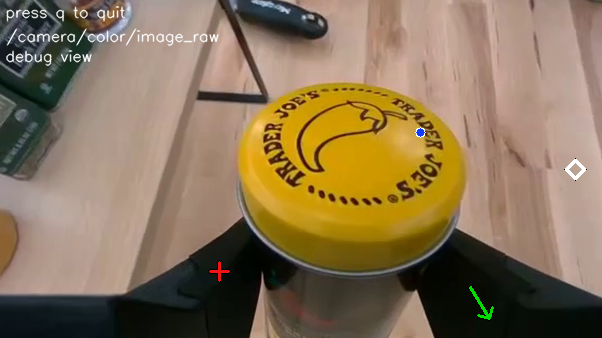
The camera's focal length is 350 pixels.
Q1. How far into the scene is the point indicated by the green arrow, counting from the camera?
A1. ~6.4 cm

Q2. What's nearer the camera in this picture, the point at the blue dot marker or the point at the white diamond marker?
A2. the point at the blue dot marker

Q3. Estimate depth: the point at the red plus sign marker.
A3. ~6.8 cm

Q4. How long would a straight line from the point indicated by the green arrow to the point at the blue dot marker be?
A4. ~3.8 cm

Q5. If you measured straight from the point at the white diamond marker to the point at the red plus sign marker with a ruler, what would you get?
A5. ~37.0 cm

